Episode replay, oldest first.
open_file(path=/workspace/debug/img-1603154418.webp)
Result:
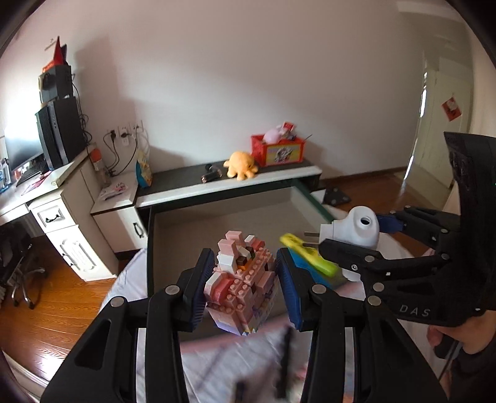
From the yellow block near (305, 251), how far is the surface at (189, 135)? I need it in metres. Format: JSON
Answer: {"result_m": 1.144}
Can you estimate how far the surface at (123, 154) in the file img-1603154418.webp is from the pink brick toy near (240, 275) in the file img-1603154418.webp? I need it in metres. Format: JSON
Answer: {"result_m": 1.309}
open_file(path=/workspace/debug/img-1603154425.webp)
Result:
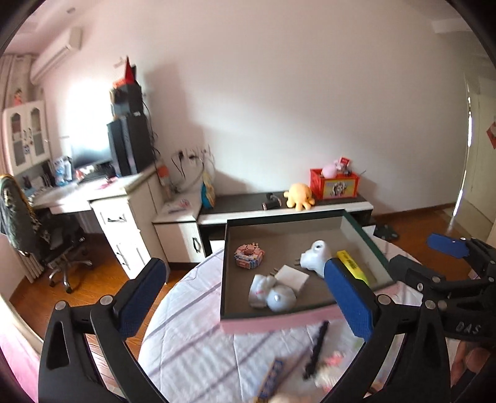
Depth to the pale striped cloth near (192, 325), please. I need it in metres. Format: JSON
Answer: {"result_m": 0.245}
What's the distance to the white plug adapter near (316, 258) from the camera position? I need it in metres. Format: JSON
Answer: {"result_m": 0.298}
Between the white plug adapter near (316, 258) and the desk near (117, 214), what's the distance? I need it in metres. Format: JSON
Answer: {"result_m": 1.019}
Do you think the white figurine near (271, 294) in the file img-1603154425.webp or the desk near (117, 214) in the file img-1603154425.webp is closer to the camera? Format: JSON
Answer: {"result": "white figurine"}
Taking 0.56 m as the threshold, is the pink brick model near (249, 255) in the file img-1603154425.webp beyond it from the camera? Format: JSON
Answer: {"result": false}
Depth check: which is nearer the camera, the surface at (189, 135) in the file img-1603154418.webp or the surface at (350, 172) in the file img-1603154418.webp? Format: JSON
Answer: {"result": "surface at (189, 135) in the file img-1603154418.webp"}
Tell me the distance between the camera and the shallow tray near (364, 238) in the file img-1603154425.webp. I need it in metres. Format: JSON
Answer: {"result_m": 0.326}
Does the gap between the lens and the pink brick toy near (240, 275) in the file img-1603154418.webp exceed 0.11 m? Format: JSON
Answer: {"result": false}
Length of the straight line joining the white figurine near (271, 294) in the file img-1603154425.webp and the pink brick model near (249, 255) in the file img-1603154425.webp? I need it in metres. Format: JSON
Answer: {"result_m": 0.113}
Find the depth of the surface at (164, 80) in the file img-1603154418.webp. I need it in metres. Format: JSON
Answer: {"result_m": 0.925}
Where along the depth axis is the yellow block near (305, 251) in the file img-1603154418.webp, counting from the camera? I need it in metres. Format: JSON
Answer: {"result_m": 0.276}
